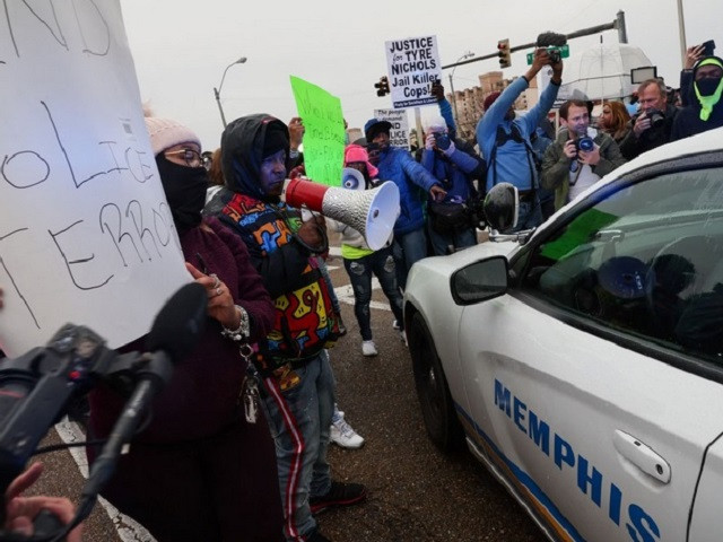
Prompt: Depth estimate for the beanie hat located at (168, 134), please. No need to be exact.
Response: ~7 feet

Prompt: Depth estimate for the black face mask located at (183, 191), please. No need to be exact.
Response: ~7 feet

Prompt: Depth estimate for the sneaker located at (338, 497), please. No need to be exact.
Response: ~10 feet

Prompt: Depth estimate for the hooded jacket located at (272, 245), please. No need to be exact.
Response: ~8 feet

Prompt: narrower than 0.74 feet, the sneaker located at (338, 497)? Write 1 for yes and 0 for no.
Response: 1

